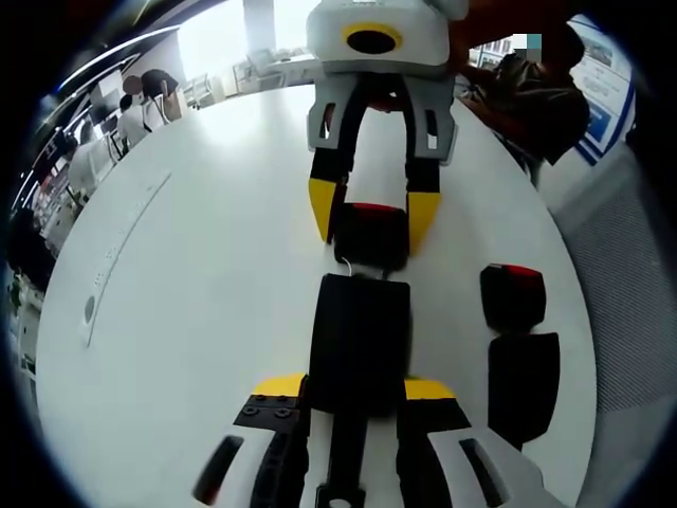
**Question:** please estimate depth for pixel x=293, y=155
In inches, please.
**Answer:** Somewhere near 9.2 in.

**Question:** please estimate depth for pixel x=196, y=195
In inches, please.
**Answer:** Somewhere near 8.0 in.

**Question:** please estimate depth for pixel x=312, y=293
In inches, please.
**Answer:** Somewhere near 5.7 in.

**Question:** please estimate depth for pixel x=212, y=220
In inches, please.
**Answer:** Somewhere near 7.1 in.

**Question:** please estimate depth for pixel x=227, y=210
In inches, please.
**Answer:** Somewhere near 7.4 in.

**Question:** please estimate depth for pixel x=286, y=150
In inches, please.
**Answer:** Somewhere near 9.4 in.

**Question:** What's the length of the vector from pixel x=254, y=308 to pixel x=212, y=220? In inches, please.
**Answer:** 4.2 in or so.

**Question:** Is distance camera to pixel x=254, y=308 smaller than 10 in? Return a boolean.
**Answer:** true

